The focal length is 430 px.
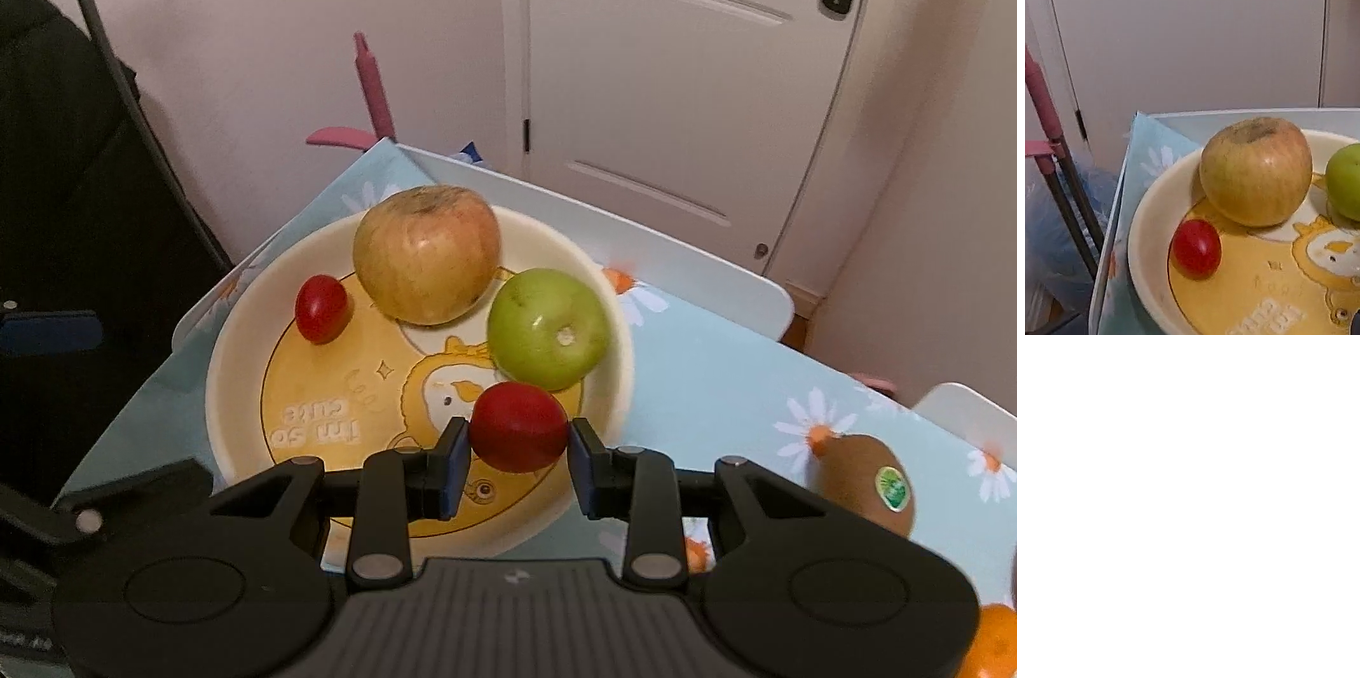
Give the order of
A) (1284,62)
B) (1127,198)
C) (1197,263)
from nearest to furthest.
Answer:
(1197,263) → (1127,198) → (1284,62)

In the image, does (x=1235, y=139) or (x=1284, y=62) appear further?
(x=1284, y=62)

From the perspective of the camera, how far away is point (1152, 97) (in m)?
1.325

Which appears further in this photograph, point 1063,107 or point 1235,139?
point 1063,107

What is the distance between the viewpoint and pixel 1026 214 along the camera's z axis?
0.953 m

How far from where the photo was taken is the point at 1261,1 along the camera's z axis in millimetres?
1121

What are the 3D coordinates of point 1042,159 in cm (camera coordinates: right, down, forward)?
(-17.7, -1.3, 49.2)

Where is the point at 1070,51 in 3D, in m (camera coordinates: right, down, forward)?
(-0.363, -0.351, 1.230)

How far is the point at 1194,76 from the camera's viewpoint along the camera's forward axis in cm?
127.9

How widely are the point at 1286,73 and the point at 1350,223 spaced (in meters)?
1.039

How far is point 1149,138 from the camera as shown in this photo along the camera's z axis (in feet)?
1.051

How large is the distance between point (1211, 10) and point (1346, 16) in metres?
0.379

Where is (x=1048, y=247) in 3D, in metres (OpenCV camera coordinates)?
(-0.313, 0.167, 0.888)

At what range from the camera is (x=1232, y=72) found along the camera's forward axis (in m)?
1.262

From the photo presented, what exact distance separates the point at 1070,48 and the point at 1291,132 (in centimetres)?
110.3

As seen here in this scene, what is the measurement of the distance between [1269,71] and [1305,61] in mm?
111

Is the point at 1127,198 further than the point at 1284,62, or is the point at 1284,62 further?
the point at 1284,62

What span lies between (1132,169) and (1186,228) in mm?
61

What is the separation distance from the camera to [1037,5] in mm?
1124

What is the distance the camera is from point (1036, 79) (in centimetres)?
42.5

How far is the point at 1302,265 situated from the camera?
0.258 meters

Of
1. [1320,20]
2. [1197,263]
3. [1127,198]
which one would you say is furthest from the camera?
[1320,20]

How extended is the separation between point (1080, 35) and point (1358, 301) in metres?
1.154
